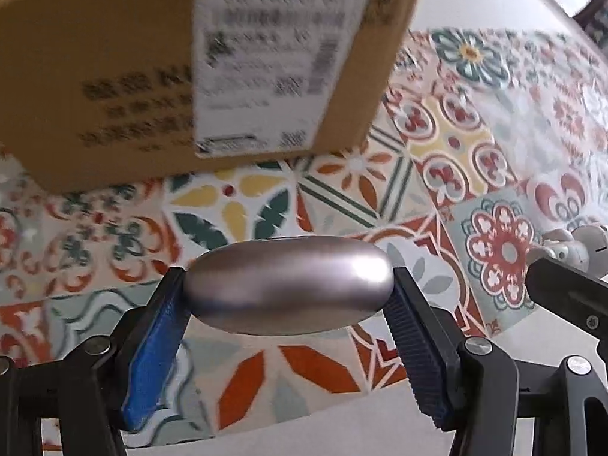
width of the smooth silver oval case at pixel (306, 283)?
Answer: 28mm
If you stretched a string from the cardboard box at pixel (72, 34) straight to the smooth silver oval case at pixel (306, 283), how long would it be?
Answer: 132mm
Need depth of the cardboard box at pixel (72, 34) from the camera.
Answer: 125mm
